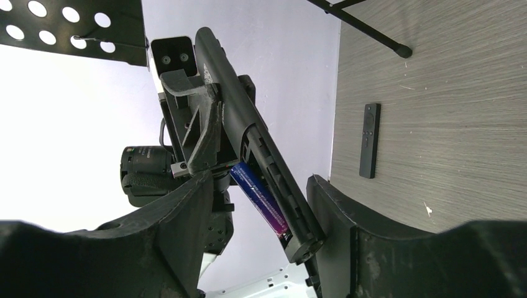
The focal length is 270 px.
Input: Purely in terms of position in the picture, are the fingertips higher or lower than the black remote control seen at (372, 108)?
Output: lower
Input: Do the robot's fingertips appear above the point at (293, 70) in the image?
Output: no
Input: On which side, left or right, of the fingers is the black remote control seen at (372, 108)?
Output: right
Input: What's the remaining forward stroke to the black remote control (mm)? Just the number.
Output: 319
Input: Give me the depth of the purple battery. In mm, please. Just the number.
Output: 131
